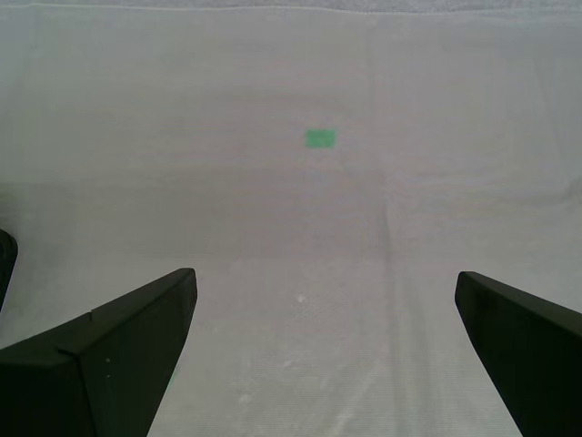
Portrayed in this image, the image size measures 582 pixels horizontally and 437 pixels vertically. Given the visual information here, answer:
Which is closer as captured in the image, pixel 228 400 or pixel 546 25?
pixel 228 400

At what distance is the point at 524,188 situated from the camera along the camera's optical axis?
1.068 ft

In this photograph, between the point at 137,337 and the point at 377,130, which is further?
the point at 377,130

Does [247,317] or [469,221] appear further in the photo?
[469,221]

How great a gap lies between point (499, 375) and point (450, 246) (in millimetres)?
230

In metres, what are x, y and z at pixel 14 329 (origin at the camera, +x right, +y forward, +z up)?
(-0.215, 0.265, -0.083)

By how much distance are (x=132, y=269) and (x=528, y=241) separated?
33.8 centimetres

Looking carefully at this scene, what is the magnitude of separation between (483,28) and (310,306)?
37.6cm

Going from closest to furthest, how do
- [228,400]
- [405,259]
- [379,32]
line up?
[228,400] < [405,259] < [379,32]

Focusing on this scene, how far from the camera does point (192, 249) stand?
29.3cm

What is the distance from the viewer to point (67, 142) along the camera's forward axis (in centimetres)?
33.1

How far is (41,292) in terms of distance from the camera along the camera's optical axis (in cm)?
27.6

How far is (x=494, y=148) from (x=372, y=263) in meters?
0.174

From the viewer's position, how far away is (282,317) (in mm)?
275

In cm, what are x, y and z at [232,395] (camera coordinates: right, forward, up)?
(-4.7, 25.3, -12.7)

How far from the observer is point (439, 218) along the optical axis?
31.1cm

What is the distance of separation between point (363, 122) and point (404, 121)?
0.041 m

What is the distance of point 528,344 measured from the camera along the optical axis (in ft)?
0.254

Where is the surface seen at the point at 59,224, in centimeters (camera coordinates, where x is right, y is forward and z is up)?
(-20.4, 29.9, -0.3)

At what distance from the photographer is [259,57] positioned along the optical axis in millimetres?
377

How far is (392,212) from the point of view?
0.312 m

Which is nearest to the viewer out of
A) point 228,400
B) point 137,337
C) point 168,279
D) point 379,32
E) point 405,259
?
point 137,337

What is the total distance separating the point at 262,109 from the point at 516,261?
0.886 ft
